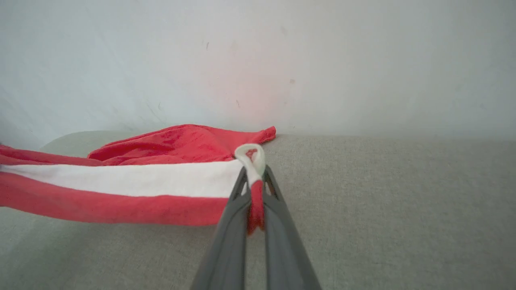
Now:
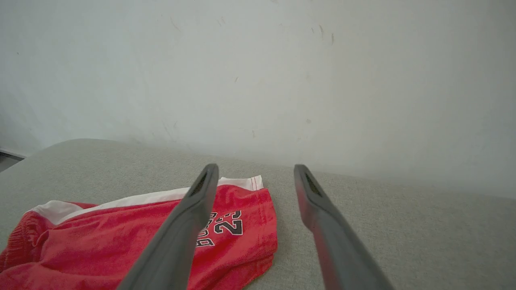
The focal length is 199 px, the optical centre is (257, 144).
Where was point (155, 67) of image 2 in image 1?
[123, 46]
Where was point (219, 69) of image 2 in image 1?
[186, 37]
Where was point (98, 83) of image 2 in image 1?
[75, 73]
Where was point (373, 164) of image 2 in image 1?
[366, 119]
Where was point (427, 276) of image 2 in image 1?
[413, 234]
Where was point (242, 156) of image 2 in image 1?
[231, 128]
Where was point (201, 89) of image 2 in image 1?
[174, 63]
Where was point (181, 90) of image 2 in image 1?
[155, 67]
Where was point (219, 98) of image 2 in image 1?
[195, 69]
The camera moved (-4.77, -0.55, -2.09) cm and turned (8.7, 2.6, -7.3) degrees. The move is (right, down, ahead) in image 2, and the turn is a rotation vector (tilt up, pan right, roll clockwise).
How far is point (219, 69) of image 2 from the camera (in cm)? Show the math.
Same point in image 1: (186, 37)
Lens distortion: small
Corrected for the turn = (186, 37) rotated by (-8.7, -2.6, 7.3) degrees = (193, 64)
Shift in x = 193 - 219 = -26 px
Pixels from centre = 193 - 257 = -64 px
Depth = (focal length * move right - pixels from centre * move ahead) / shift = (199 * (-4.77) - (-64) * (-2.09)) / (-26) = (-949.23 - 133.76) / (-26) = -1082.99 / (-26) = 41.7 cm
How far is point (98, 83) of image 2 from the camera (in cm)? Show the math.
Same point in image 1: (75, 73)
Lens distortion: too large to triangulate
Estimated depth ≈ 55.4 cm
